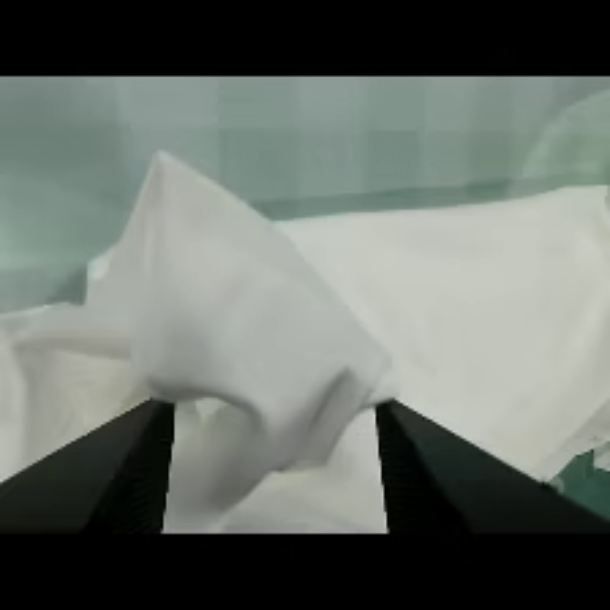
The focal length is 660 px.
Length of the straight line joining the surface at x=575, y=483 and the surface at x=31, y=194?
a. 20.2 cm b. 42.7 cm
b.
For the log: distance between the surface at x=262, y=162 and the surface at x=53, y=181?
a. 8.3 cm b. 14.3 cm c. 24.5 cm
a.
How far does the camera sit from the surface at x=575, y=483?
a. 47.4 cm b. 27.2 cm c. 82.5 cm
a.
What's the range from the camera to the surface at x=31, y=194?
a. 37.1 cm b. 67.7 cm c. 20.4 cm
c.
